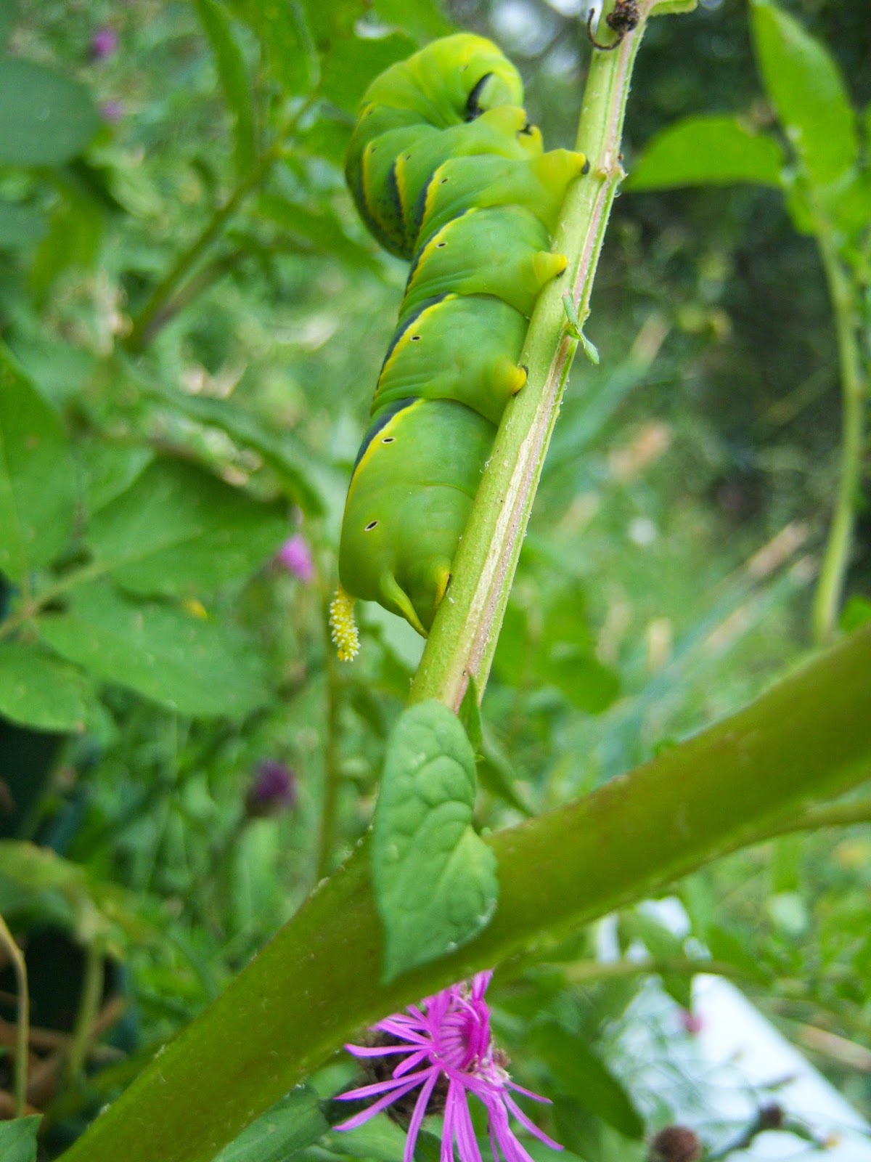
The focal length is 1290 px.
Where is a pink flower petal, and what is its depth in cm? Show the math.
Pixel: (374, 1107)
Edges: (334, 1128), (416, 1083)
Size in the image = sqrt((416 - 334)^2 + (1128 - 1083)^2) = 94 px
True size: about 1.4 cm
Distance from the camera = focal length * true size / size in the image = 1290 * 1.4 / 94 = 19.2 cm
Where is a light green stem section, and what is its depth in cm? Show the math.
Pixel: (538, 401)
Edges: (445, 703), (648, 0)
Size in the image = sqrt((648 - 445)^2 + (703 - 0)^2) = 732 px
True size: about 11.4 cm
Distance from the camera = focal length * true size / size in the image = 1290 * 11.4 / 732 = 20.1 cm
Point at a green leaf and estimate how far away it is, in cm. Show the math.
Pixel: (429, 842)
Edges: (429, 703), (429, 959)
Size in the image = 959 - 703 = 256 px
True size: about 3.1 cm
Distance from the camera = focal length * true size / size in the image = 1290 * 3.1 / 256 = 15.6 cm
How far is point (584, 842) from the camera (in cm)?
16.3
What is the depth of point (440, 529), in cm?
21.5
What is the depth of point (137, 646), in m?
0.281
